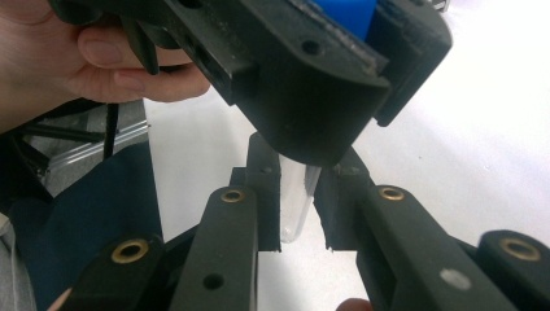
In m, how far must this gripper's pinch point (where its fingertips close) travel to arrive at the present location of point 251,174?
0.04

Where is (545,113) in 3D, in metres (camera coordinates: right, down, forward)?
(0.217, -0.034, 0.225)

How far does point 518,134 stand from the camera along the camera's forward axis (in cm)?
21.8

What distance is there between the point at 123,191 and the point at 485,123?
35.0 cm

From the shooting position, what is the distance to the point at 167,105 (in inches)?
12.46

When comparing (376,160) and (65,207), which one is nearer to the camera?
(376,160)

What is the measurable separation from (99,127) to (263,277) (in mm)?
1312

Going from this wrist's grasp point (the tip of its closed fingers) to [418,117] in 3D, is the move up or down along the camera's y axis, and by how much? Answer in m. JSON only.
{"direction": "up", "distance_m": 0.040}

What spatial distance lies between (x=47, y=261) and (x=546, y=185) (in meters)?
0.41

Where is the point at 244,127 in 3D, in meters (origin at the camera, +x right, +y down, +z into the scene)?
(-0.029, -0.027, 0.275)

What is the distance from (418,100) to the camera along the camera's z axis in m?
0.26

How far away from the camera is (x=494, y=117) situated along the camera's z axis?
9.09 inches

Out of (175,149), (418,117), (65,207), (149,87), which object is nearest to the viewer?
(149,87)

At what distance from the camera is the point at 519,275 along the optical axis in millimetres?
52

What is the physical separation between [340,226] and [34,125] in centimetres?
142.8

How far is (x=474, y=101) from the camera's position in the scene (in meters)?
0.24

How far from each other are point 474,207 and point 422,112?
0.304 ft

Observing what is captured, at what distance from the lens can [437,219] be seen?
0.629 feet

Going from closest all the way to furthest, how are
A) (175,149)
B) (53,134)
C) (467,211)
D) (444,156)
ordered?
(467,211) < (444,156) < (175,149) < (53,134)

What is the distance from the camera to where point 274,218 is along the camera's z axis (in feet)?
0.26

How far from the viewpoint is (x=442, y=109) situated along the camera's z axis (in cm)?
24.5

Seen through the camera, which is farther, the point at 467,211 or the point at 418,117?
the point at 418,117

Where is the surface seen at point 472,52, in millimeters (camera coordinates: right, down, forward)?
(198, -103, 279)

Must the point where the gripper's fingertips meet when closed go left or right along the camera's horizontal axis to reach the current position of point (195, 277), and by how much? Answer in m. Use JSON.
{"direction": "left", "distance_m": 0.023}

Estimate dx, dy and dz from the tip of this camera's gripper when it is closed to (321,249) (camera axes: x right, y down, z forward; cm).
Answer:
(2.3, 5.9, 8.2)

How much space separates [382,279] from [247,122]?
0.747ft

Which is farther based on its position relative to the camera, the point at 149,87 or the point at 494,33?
the point at 494,33
